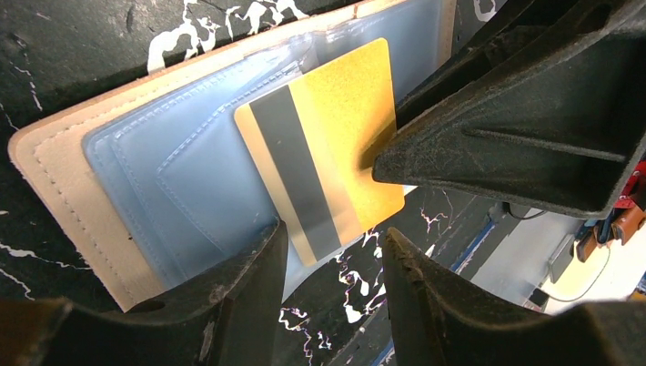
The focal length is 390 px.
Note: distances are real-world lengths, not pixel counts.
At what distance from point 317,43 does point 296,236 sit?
0.073 m

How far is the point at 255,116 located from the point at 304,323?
126 mm

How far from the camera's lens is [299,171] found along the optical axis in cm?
13.9

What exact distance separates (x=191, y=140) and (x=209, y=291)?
4.6cm

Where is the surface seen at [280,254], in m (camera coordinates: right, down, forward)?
(-0.014, 0.025, 0.136)

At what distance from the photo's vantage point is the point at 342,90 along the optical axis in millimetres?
130

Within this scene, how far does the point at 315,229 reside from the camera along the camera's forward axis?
0.160m

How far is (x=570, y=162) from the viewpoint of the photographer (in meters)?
0.134

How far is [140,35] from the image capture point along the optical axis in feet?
0.309

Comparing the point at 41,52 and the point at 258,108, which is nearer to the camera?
the point at 41,52

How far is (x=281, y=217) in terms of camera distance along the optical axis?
0.147m

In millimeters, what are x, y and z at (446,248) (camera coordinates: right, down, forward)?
(95, 50, 298)

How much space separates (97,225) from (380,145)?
9.7 centimetres

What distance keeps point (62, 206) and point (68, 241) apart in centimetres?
1.4

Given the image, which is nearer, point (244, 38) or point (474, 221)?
point (244, 38)

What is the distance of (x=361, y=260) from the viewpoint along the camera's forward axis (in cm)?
21.7

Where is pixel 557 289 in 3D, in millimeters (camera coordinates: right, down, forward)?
(484, 219, 789)

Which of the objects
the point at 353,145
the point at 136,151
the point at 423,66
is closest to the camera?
the point at 136,151

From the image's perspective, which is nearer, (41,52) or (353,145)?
(41,52)

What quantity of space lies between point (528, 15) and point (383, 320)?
21.8cm

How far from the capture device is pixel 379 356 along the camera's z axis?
30.8cm

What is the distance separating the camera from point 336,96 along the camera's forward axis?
0.427ft

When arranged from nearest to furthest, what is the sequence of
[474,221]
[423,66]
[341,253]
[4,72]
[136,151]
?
1. [4,72]
2. [136,151]
3. [423,66]
4. [341,253]
5. [474,221]
